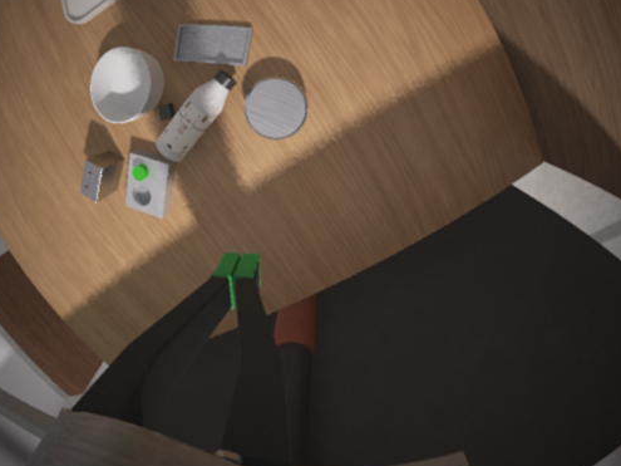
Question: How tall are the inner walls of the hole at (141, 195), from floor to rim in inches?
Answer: about 0.8 in

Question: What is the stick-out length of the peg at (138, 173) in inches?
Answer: about 0.5 in

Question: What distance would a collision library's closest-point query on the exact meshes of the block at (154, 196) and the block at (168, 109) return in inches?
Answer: about 2.3 in

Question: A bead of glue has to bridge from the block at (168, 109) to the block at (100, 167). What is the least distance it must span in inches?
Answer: about 4.2 in

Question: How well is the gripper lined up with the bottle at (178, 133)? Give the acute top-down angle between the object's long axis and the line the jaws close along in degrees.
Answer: about 46 deg

